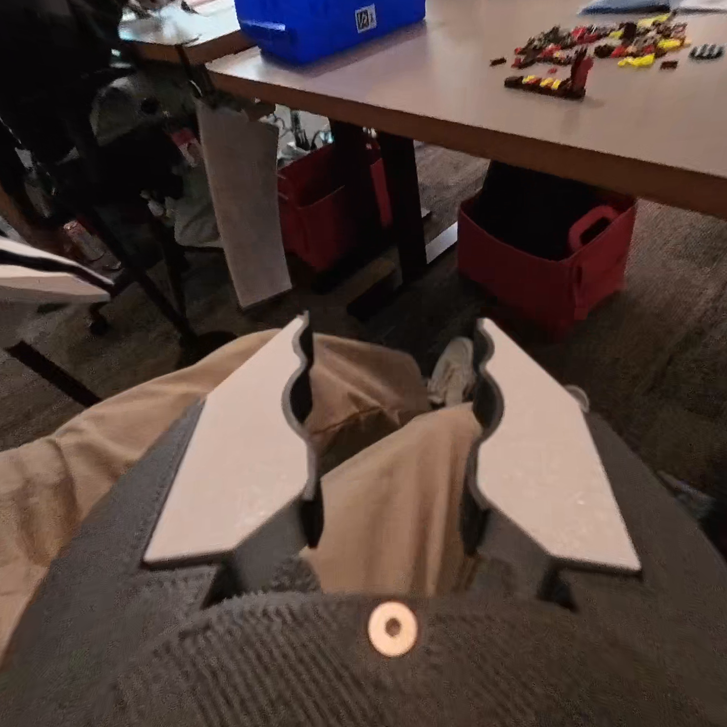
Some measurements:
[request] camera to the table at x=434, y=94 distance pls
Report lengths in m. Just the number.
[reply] 0.476
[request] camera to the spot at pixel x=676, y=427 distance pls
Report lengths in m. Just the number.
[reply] 0.845
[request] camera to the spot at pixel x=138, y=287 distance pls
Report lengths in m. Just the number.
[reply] 1.640
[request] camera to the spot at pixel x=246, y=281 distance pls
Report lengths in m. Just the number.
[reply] 1.006
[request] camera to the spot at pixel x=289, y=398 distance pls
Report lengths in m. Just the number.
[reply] 0.097
